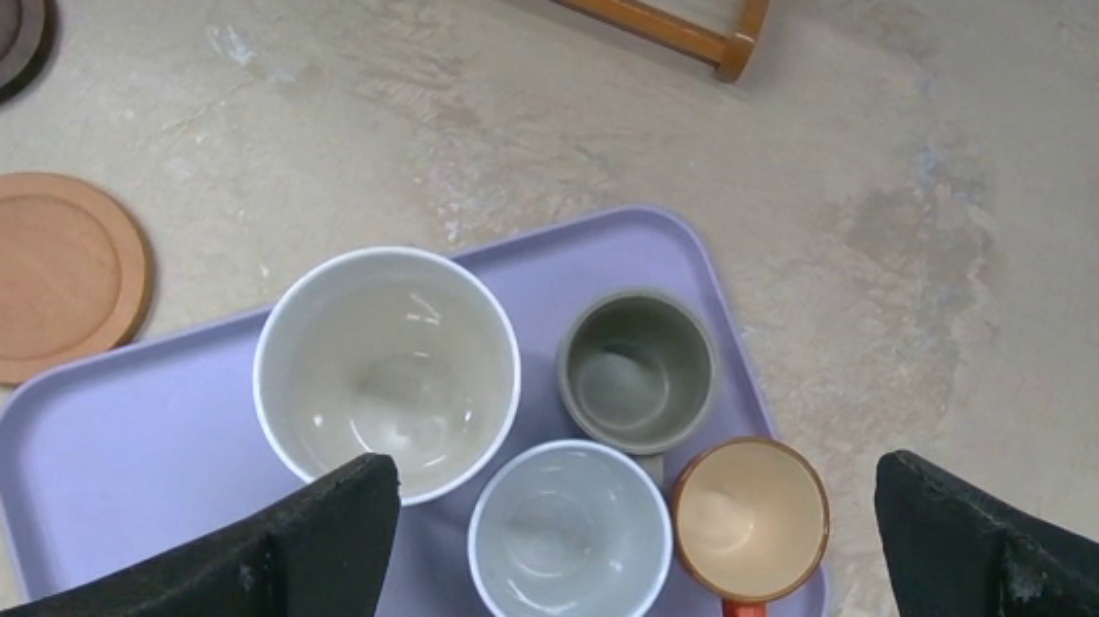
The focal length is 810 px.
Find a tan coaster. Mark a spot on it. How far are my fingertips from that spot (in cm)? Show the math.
Where the fingertips would meet: pixel (635, 466), depth ≈ 15.0 cm
Tan coaster: pixel (58, 256), depth ≈ 33.2 cm
Ahead = object depth - fingertip depth = 33.2 - 15.0 = 18.2 cm
Right of the fingertips ≈ -24.1 cm
Down from the fingertips ≈ -6.8 cm
Distance = sqrt(ahead^2 + right^2 + down^2) = sqrt(18.2^2 + (-24.1)^2 + (-6.8)^2) = 31.0 cm
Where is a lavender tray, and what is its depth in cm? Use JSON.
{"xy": [130, 451], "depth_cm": 32.8}
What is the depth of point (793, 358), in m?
0.395
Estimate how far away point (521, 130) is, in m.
0.387
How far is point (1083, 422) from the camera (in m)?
0.421
